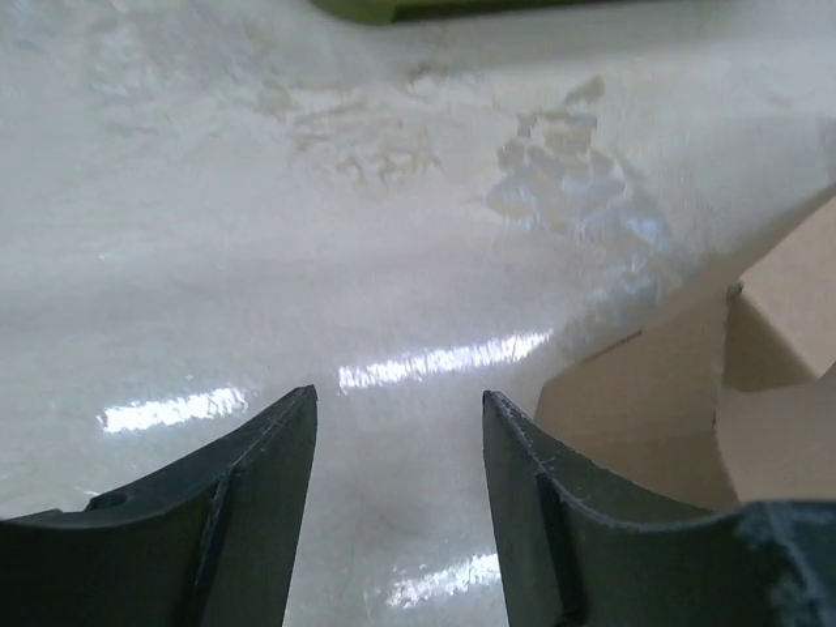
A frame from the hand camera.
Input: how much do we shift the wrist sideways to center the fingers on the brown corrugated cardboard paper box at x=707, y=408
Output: 0.077 meters to the right.
